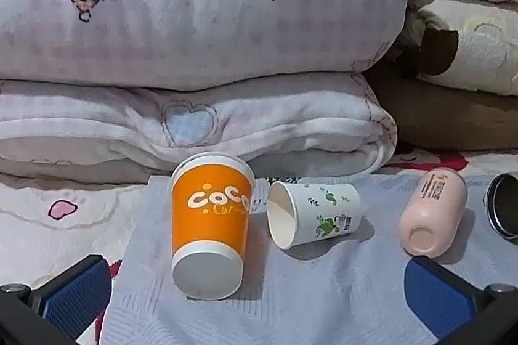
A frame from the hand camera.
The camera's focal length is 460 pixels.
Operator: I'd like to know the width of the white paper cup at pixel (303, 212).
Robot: About 5.5 centimeters.
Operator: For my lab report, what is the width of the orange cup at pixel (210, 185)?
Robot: About 6.7 centimeters.
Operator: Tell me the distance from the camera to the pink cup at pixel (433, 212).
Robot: About 41.9 centimeters.
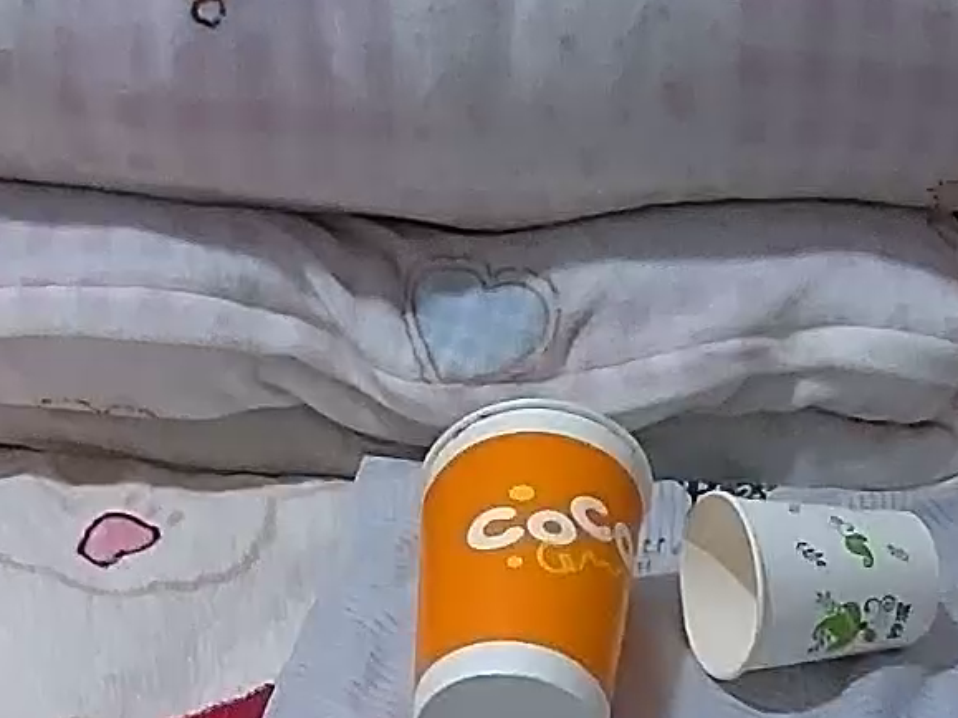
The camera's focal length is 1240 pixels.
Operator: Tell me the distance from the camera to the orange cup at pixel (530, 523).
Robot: About 40.1 centimeters.
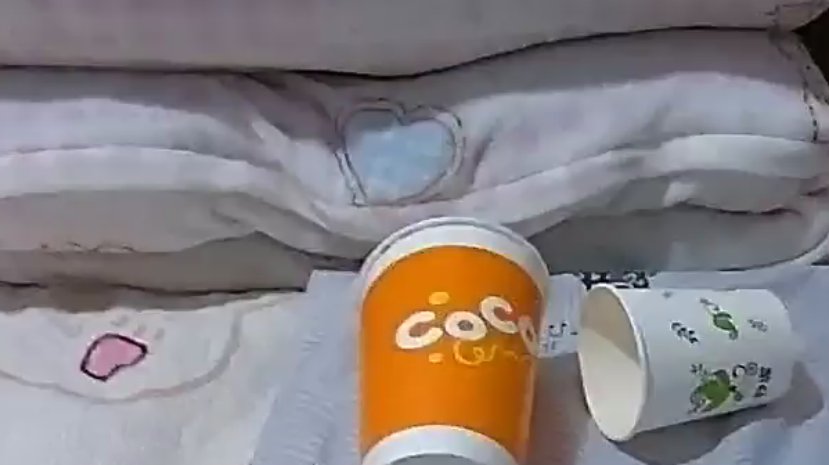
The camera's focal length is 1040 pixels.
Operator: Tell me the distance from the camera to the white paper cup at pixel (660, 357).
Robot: About 41.2 centimeters.
